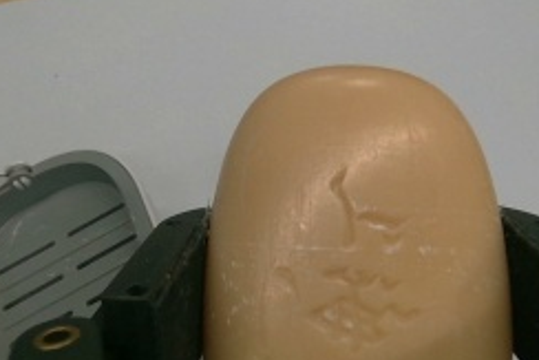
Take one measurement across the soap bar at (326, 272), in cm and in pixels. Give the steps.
Actual size ≈ 5.3 cm
Edge pixels: (208, 272), (506, 272)
Size in pixels = 506 − 208 = 298 px
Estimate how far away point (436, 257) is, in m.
0.079
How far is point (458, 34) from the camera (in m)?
0.339
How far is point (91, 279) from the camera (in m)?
0.182
